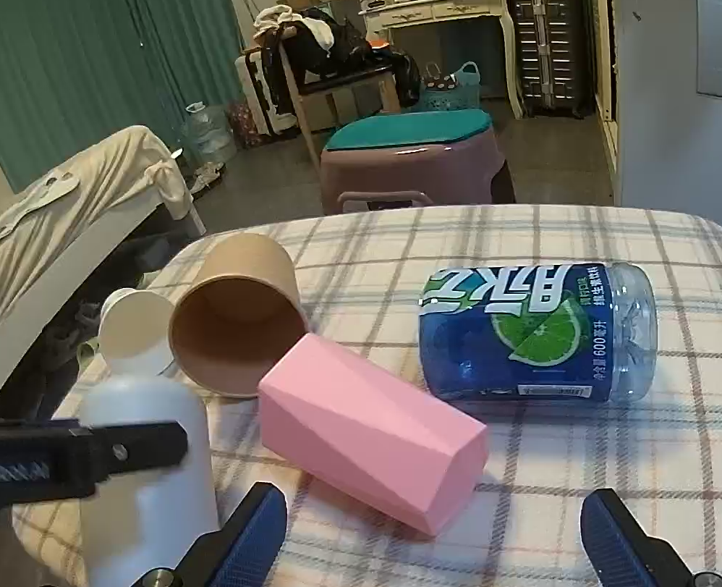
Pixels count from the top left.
**Which of pixel (442, 428) and pixel (249, 467) is at the front, depth-wise?**
pixel (442, 428)

**Which of pixel (520, 523) and pixel (572, 99) is at the front, depth-wise?**
pixel (520, 523)

**Which of pixel (308, 401) and pixel (234, 122) is at the front, depth-wise?**
pixel (308, 401)

**Along the viewing direction, how far away is pixel (293, 130) (cm)?**
275.4

**Estimate how far pixel (520, 523) lies from pixel (308, 401) in the physical scene. Answer in cm.**
10.9

